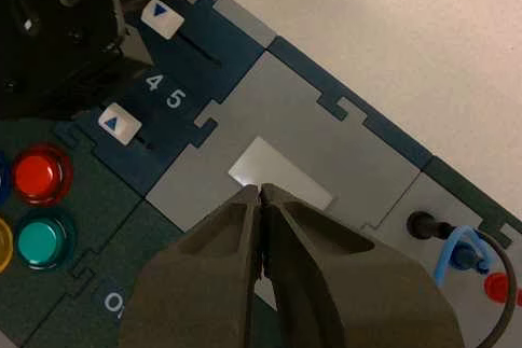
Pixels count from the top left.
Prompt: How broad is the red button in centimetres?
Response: 2.8 cm

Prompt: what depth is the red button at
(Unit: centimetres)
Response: 23.2 cm

